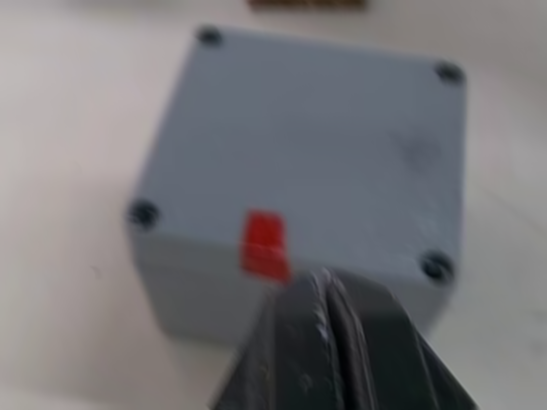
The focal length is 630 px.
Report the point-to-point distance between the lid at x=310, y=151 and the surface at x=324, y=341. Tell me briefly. 90 mm
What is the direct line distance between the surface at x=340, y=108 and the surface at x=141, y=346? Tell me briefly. 89 mm or so.
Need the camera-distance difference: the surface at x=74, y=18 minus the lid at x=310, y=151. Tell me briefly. by 117 mm
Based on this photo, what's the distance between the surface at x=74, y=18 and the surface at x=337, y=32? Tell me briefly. Roughly 113 mm.
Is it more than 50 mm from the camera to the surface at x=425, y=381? Yes.
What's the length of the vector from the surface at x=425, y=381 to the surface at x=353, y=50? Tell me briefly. ~129 mm
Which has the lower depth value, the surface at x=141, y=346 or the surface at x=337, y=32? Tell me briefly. The surface at x=141, y=346, by the look of it.
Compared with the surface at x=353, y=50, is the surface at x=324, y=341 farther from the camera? No.
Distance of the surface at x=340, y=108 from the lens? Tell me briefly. I'd say 166 mm.
